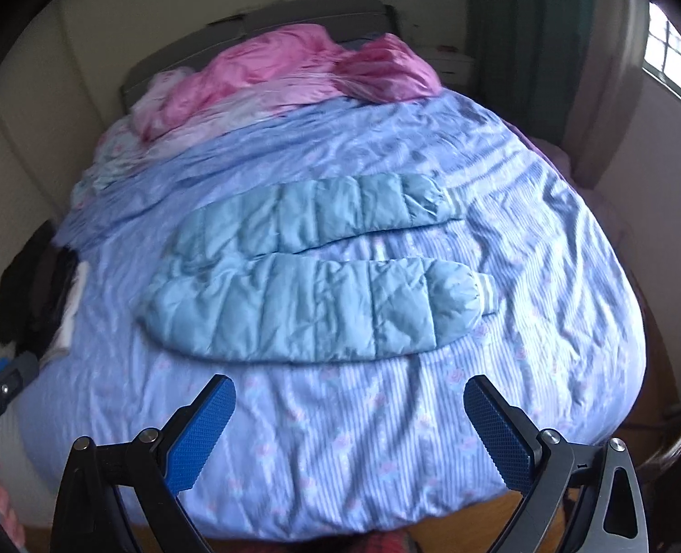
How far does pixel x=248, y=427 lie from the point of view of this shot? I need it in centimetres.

about 34.1 centimetres

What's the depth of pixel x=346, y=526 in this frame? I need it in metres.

about 0.248 metres

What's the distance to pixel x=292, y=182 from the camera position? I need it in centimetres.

about 51.3 centimetres

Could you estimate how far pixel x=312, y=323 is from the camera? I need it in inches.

about 14.7 inches

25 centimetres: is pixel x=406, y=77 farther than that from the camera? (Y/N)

Y

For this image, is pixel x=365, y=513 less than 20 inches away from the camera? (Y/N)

Y

